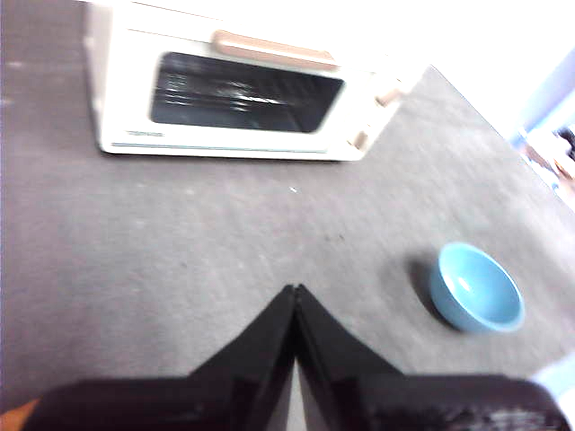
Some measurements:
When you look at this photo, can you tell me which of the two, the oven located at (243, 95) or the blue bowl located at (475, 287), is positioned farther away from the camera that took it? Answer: blue bowl
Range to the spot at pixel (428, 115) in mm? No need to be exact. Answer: 888
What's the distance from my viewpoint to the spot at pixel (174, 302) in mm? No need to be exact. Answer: 394
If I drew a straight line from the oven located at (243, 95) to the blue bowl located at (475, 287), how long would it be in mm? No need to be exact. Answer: 397
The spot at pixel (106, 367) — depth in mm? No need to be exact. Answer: 336
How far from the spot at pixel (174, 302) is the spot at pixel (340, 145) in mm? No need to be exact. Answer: 326
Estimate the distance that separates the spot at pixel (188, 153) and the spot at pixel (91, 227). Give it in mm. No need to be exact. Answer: 141
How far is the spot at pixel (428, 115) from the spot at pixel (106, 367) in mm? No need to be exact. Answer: 787
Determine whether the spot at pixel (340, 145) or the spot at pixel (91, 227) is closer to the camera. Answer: spot at pixel (91, 227)
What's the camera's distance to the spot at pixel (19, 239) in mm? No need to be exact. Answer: 375
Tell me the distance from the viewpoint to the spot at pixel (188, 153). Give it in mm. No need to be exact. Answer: 492
